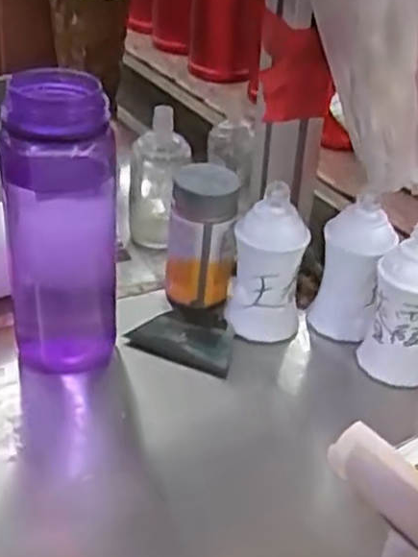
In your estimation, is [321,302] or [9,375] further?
[321,302]

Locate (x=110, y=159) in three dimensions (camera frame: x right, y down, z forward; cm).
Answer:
(-6.4, -7.8, 50.1)

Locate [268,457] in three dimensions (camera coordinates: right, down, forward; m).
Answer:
(0.052, 0.155, 0.641)

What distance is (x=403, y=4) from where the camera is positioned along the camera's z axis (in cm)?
45.2

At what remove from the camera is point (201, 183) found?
574 mm

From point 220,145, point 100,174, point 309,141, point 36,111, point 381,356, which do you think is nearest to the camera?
point 36,111

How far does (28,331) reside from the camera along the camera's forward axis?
572 millimetres

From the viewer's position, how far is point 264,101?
58.0cm

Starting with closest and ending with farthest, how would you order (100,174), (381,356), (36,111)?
(36,111) → (100,174) → (381,356)

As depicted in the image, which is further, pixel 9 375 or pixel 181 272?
pixel 181 272

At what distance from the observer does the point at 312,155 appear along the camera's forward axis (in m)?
0.63

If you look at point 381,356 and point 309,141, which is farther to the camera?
point 309,141

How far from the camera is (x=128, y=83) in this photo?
3.413 ft

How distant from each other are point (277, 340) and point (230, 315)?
42mm

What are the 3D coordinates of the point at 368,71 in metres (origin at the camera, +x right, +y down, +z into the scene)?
(0.102, -0.132, 0.479)

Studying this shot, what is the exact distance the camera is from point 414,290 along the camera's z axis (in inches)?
19.93

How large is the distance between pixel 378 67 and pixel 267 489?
0.36m

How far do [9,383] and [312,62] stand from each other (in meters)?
0.32

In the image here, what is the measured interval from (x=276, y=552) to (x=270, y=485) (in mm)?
64

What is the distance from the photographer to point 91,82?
46.3 cm

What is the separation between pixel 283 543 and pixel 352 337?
207 mm

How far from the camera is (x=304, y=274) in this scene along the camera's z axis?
649 millimetres

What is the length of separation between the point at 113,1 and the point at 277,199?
0.46 metres
